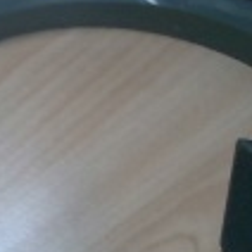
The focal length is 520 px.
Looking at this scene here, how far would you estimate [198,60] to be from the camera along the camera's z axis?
24.4 cm

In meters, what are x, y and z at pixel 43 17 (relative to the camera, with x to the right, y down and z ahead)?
(-0.037, -0.049, 0.232)

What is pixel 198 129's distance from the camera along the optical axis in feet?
0.73

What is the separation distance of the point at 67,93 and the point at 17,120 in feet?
0.08

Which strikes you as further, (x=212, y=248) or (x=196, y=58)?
(x=196, y=58)

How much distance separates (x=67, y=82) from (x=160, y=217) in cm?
7.0

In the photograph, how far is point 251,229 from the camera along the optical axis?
101 mm

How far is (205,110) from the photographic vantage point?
228 millimetres

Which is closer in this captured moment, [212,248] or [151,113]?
[212,248]

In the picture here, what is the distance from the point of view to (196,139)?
0.22 m

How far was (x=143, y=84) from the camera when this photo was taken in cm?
23.0

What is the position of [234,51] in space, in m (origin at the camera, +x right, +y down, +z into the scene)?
(0.045, -0.033, 0.245)

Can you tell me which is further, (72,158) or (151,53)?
(151,53)

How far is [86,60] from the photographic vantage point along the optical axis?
23.3 centimetres

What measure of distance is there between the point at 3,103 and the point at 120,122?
0.05m

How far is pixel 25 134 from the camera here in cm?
20.4

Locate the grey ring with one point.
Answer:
[110,10]

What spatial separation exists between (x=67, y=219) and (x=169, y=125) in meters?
0.06
